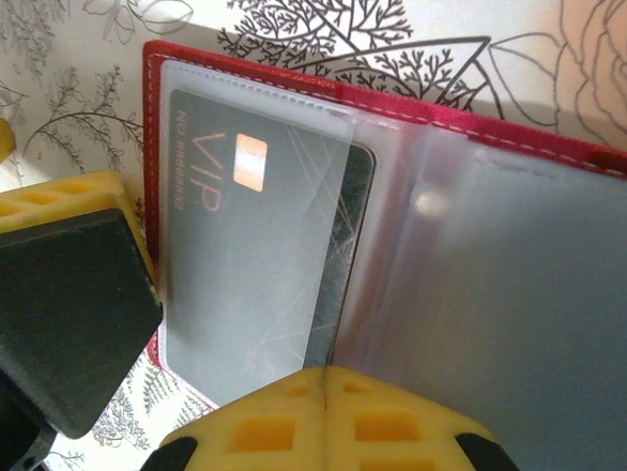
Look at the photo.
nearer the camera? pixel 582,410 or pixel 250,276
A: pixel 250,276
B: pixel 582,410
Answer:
B
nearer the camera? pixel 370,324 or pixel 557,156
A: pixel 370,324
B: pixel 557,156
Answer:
B
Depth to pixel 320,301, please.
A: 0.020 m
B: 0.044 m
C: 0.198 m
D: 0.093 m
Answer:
D
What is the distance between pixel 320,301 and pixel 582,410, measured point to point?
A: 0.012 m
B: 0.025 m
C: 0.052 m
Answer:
C
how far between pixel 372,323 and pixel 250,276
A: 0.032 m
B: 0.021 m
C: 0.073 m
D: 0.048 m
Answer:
A
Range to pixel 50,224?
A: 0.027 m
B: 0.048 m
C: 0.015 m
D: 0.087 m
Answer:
D
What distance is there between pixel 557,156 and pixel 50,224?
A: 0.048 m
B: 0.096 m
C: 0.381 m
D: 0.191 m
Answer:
B
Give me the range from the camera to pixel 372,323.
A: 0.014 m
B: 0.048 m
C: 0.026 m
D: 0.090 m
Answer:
D
